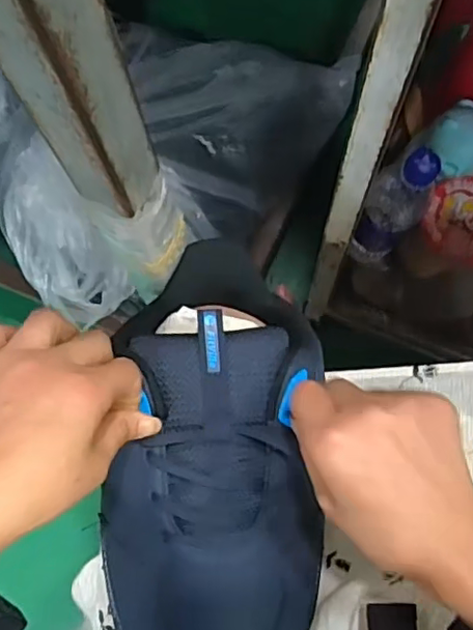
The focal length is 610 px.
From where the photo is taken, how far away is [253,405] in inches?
14.19

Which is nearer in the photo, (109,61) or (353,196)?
(109,61)

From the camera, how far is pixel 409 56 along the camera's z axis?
32.3 centimetres

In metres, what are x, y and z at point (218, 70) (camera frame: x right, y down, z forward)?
(-0.021, -0.289, 0.787)

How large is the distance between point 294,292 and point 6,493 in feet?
2.185

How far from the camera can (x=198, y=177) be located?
73.0cm

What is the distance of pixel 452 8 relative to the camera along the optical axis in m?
0.641

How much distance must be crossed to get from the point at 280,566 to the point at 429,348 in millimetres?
465

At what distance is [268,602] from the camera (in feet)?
1.149

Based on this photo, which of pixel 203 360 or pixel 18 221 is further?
pixel 18 221

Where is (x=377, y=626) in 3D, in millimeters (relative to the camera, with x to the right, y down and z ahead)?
(90, 200, 368)

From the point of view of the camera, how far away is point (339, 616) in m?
0.362

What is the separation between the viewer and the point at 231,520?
352 millimetres

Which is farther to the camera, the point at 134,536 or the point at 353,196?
the point at 353,196

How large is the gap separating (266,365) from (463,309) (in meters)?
0.505

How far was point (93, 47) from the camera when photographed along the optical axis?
0.213 metres

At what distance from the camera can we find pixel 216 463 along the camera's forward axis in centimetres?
35.5

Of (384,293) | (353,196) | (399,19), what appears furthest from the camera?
(384,293)

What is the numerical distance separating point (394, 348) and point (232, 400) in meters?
0.436

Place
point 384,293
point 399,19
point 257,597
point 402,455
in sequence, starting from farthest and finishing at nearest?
point 384,293 > point 257,597 > point 399,19 > point 402,455

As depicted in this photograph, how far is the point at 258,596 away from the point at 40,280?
0.476m

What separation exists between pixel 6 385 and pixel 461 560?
0.750 feet

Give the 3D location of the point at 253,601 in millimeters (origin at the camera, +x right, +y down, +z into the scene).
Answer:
(10, 172, 345)
